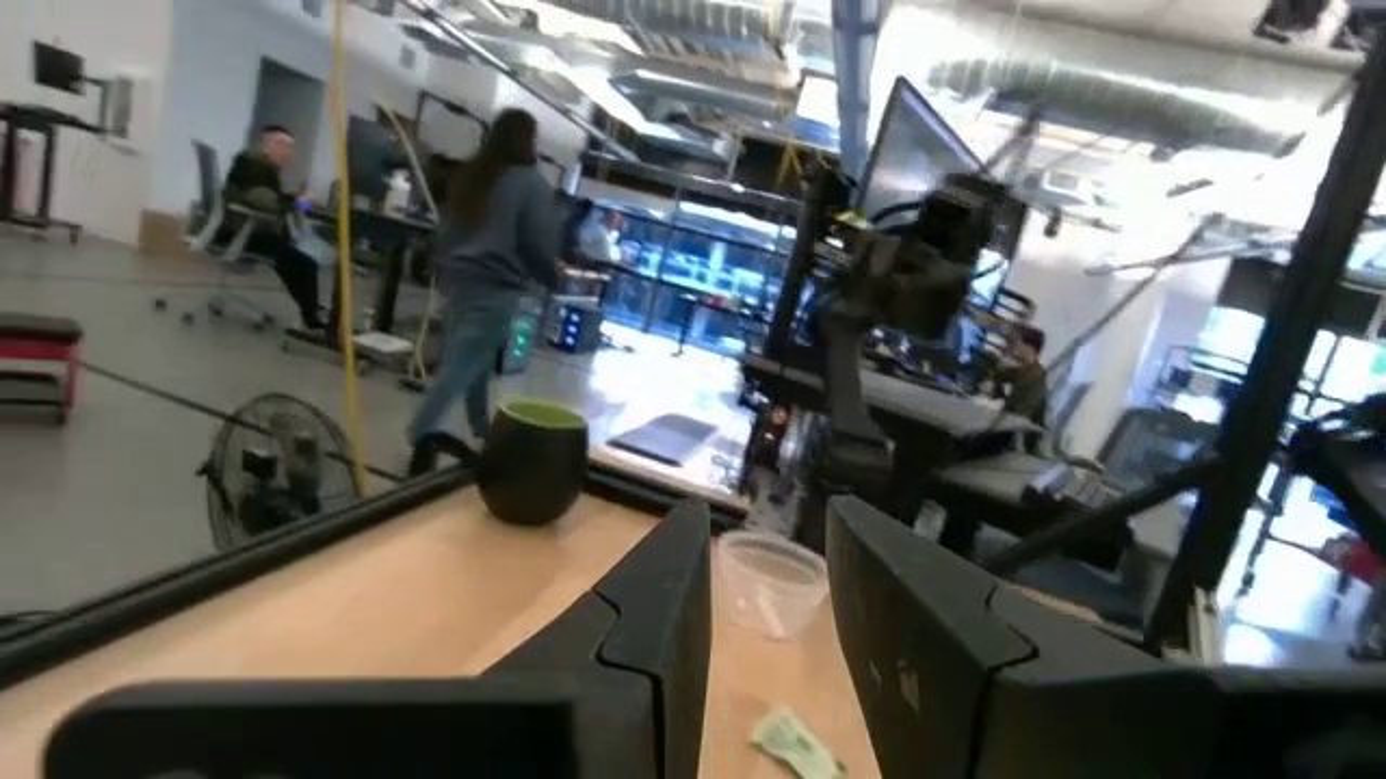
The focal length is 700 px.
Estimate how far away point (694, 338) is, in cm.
513.9
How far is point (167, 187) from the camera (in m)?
5.17
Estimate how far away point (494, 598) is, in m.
0.52
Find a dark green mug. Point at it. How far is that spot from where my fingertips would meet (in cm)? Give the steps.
Where the fingertips would meet: at (763, 519), depth ≈ 11.0 cm
Dark green mug: at (531, 468), depth ≈ 63.8 cm
Ahead = object depth - fingertip depth = 63.8 - 11.0 = 52.8 cm
Right of the fingertips ≈ -16.2 cm
Down from the fingertips ≈ 4.6 cm
Straight-line distance = √(ahead² + right² + down²) = √(52.8² + (-16.2)² + 4.6²) = 55.4 cm
